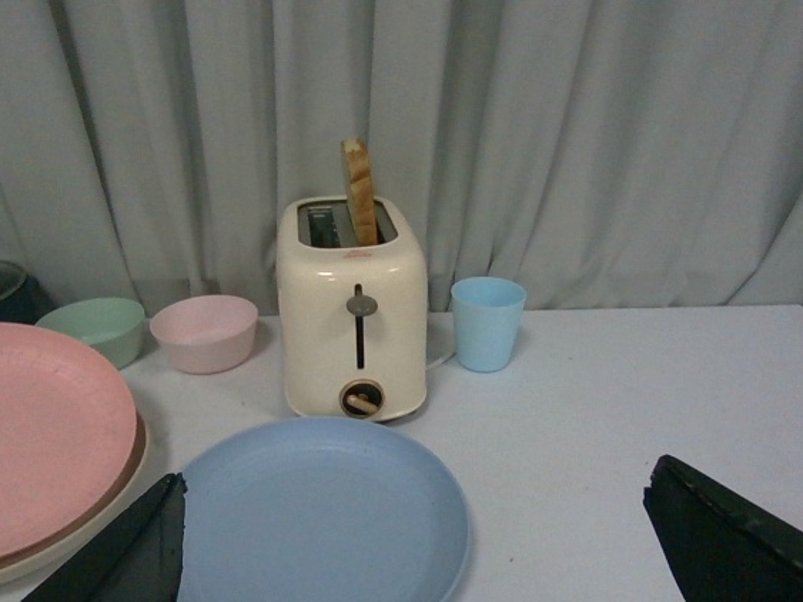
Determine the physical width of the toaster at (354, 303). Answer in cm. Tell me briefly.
Best guess: 12.6 cm.
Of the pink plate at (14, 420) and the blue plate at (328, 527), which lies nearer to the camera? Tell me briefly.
I'd say the blue plate.
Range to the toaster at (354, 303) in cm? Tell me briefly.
The depth is 44.8 cm.
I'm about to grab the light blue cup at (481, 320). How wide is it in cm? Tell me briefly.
Close to 6.5 cm.
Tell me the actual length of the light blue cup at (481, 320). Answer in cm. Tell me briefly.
around 10.5 cm
